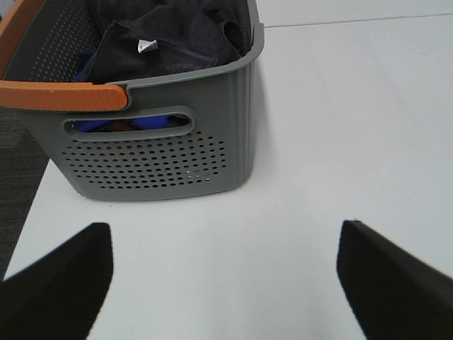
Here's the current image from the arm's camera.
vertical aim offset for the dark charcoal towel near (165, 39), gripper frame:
Up 4.9 centimeters.
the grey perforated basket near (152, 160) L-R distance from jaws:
Left 7.4 centimeters.
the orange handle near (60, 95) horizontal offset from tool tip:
Left 13.4 centimeters.
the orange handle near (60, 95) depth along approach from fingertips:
19.2 centimeters.
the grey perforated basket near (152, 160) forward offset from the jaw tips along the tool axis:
24.8 centimeters.
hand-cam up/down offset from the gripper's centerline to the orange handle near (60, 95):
Up 1.4 centimeters.
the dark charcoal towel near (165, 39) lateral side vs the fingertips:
Left.
